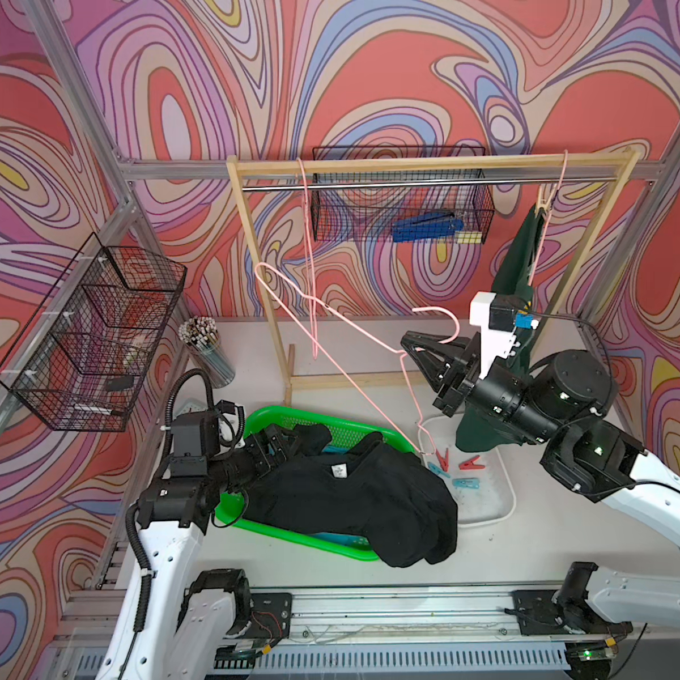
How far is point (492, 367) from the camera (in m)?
0.482
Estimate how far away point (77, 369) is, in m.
0.752
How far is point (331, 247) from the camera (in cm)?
109.3
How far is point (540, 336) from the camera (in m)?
0.943
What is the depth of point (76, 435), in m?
0.803
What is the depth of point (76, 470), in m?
0.803
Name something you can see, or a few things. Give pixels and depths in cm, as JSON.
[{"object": "blue item in basket", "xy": [417, 228], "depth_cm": 83.6}]
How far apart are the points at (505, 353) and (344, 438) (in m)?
0.530
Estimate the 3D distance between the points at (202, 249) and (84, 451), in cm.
55.4
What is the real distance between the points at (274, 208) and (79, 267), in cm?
43.4
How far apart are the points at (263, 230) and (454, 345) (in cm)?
73.7
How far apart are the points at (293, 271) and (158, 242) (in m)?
0.342
